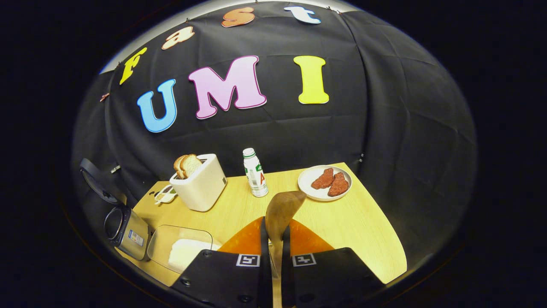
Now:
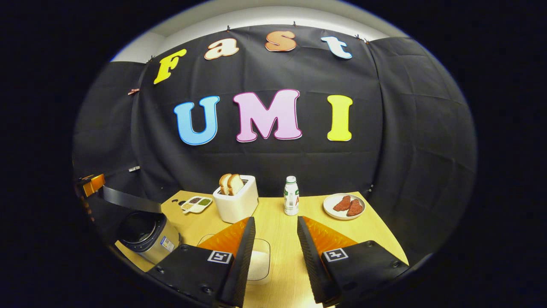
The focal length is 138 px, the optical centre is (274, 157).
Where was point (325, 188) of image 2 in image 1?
[304, 159]
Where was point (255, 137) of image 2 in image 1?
[215, 110]
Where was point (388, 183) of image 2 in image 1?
[380, 152]
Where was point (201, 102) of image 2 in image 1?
[159, 89]
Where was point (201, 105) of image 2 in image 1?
[159, 92]
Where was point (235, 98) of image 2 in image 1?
[190, 76]
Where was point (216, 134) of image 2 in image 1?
[177, 116]
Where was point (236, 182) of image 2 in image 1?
[191, 163]
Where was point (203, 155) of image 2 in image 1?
[169, 141]
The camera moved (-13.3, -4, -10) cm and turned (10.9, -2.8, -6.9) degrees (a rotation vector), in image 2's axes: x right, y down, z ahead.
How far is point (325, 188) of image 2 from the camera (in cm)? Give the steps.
In image 1: (304, 159)
Lens distortion: too large to triangulate
Depth by eye ≈ 84.1 cm
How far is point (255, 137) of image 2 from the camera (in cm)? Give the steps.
In image 1: (215, 110)
Lens distortion: too large to triangulate
Depth by eye ≈ 75.9 cm
